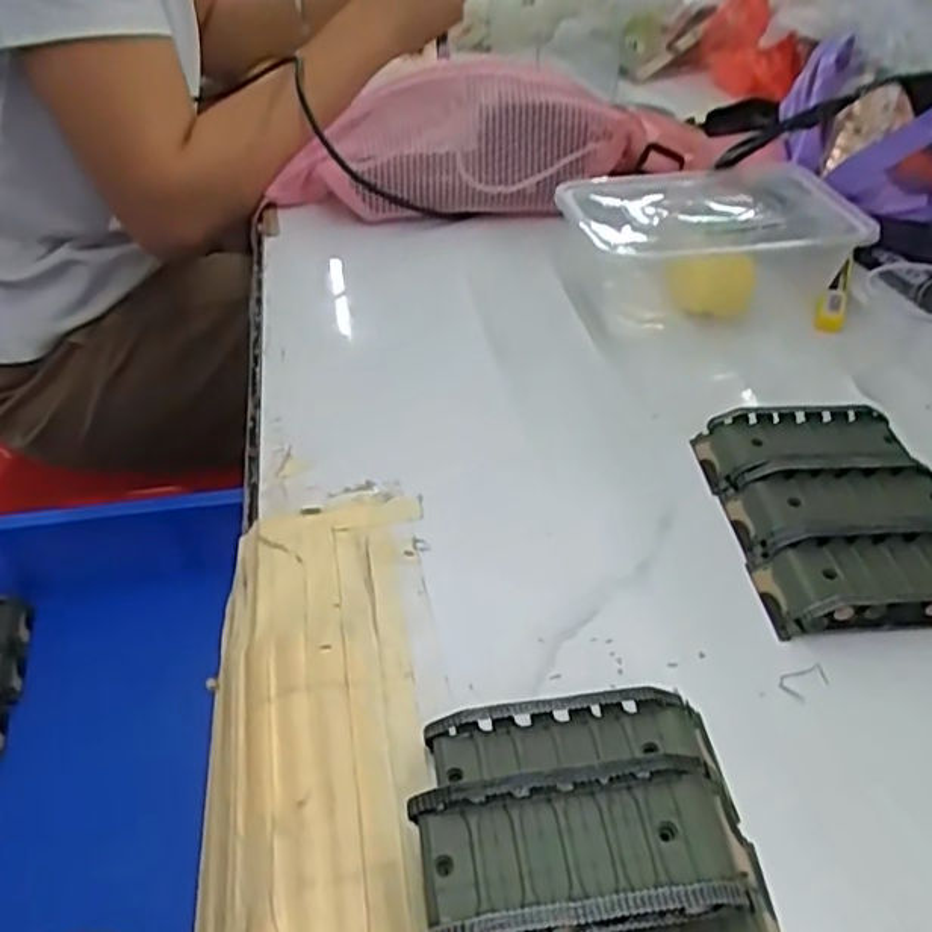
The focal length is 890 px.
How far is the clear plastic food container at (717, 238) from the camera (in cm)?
54.7
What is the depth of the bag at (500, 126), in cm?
65.4
